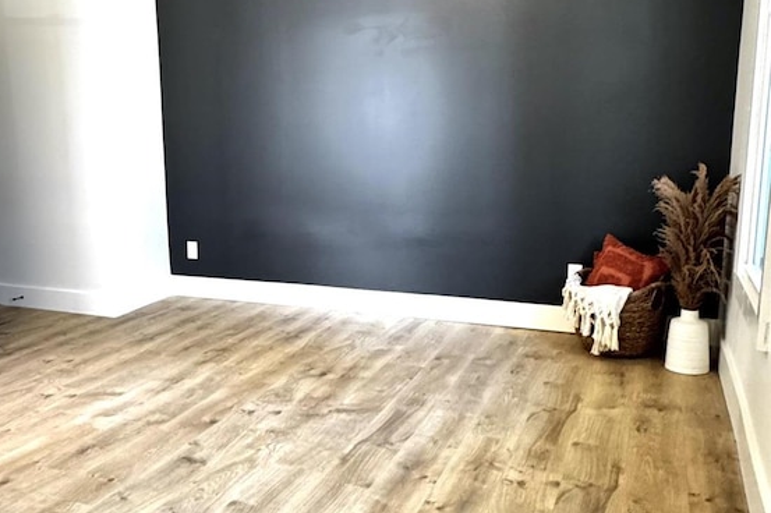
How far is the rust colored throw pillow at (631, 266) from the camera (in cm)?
332.4
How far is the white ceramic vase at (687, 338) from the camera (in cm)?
313.5
